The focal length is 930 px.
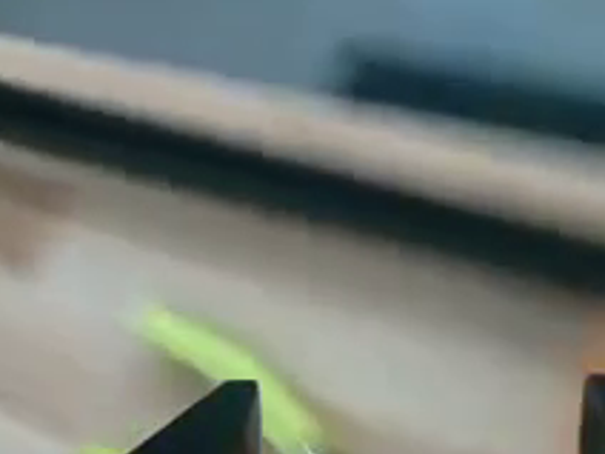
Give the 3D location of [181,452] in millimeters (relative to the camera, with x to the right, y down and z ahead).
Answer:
(-11, 21, 84)

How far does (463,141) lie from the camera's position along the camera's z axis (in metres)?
0.29

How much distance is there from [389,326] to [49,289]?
129mm

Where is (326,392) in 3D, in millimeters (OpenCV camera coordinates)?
(8, 52, 288)

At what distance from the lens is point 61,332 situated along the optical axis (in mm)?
332

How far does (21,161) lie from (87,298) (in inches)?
2.56

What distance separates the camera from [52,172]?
352mm

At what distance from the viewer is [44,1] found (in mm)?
1365

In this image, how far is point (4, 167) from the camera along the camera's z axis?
14.24 inches

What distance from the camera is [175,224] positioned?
1.070ft

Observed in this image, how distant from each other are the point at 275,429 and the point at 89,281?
0.10m

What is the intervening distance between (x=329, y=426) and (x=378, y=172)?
81 millimetres

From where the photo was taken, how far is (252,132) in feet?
1.02

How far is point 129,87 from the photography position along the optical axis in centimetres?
33.9

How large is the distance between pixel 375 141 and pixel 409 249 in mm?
36

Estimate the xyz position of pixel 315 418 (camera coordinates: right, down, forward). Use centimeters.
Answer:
(0.4, 6.0, 28.6)

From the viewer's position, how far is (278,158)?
307mm
